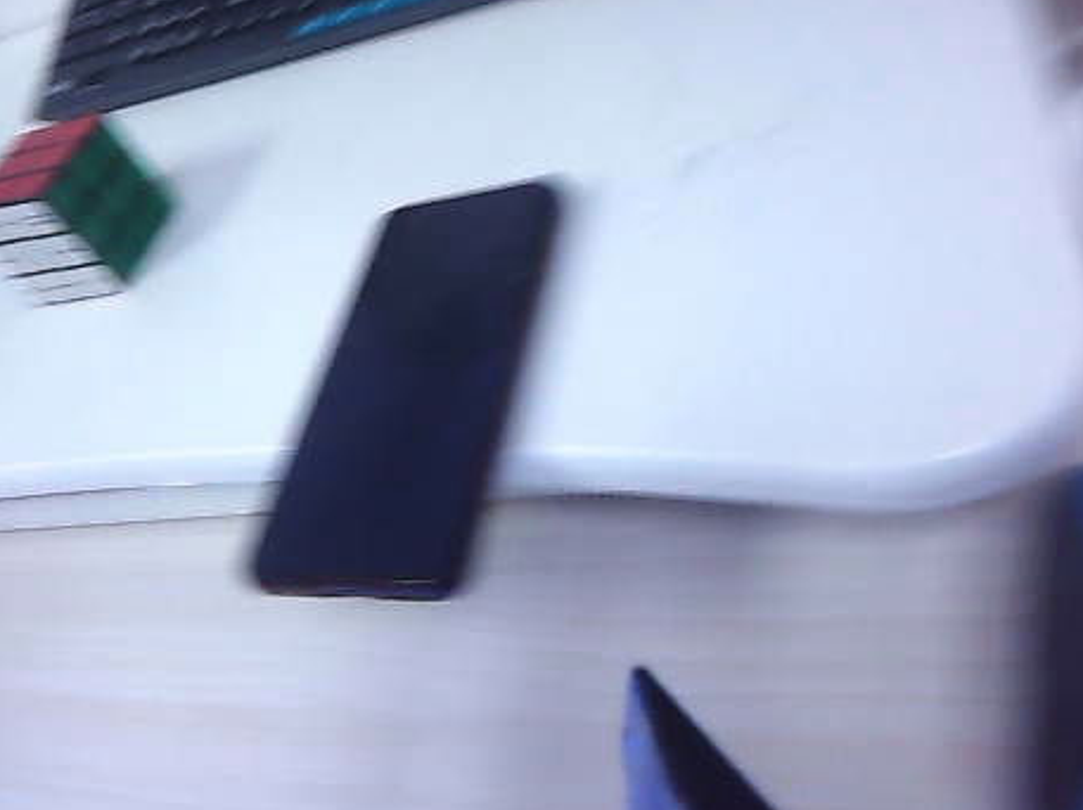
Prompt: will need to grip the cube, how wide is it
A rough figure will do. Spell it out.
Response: seventy-four millimetres

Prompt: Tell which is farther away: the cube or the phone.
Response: the cube

